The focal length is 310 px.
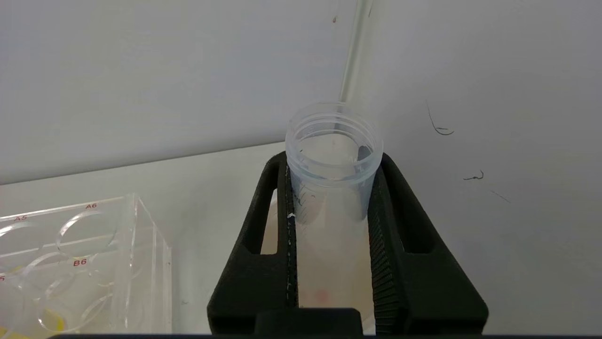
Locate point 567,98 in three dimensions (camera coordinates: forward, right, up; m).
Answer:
(0.124, 0.108, 0.031)

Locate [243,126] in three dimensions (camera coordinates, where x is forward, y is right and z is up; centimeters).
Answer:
(30.9, -6.1, 4.8)

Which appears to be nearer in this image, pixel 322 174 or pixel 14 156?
pixel 322 174

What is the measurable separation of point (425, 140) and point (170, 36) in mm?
202

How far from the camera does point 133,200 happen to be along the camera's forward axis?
7.38 inches

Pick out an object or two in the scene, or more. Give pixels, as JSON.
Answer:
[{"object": "clear test tube", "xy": [333, 188]}]

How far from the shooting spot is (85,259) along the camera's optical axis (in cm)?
18.8

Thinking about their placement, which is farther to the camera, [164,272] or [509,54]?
[164,272]

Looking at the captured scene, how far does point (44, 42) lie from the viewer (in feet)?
0.67

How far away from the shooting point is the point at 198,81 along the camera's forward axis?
25.9 centimetres

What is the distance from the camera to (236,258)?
80 mm

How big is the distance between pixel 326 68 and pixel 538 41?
0.18 meters

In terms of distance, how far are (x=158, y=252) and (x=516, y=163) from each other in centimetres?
23.2

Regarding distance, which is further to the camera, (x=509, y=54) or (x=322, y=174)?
(x=509, y=54)

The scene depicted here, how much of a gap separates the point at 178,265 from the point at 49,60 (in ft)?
0.56

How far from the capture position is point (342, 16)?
256 mm

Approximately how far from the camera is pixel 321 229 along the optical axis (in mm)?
117

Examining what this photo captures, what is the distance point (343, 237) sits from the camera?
4.74 inches
